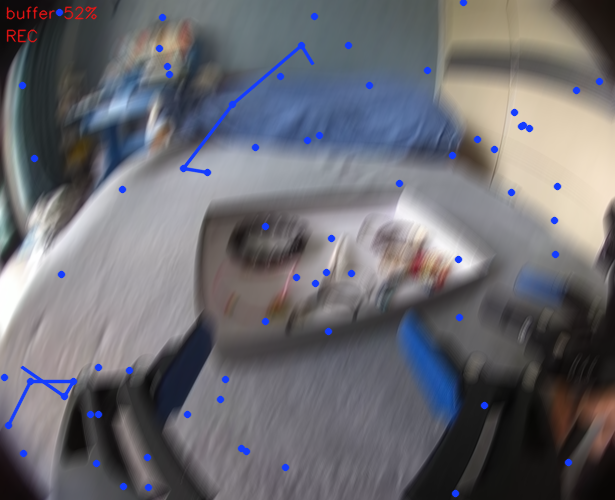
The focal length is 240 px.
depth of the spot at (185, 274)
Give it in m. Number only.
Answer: 0.221
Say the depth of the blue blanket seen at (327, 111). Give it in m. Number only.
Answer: 0.835
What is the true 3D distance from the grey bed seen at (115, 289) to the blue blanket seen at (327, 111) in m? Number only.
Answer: 0.934
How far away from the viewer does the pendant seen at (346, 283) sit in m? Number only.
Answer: 0.228
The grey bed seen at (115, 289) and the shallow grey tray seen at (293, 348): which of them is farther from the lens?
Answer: grey bed
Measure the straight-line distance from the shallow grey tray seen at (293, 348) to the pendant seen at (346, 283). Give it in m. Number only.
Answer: 0.097
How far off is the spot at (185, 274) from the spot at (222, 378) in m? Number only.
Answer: 0.123
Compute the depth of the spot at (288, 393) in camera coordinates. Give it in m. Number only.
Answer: 0.136
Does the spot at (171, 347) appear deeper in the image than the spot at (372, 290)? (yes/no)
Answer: No
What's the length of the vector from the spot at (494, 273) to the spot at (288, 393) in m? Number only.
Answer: 0.309
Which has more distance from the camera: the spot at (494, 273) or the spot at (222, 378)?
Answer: spot at (494, 273)
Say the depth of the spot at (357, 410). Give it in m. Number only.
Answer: 0.127
